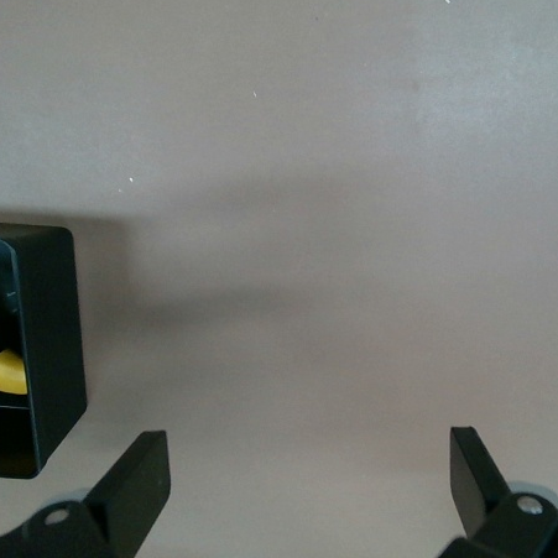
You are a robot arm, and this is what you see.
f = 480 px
Question: Quick check: fingertips to the box at (48, 348), along the approach axis, how far?
[a] 11.9 inches
[b] 5.7 inches
[c] 25.0 inches
Answer: [a] 11.9 inches

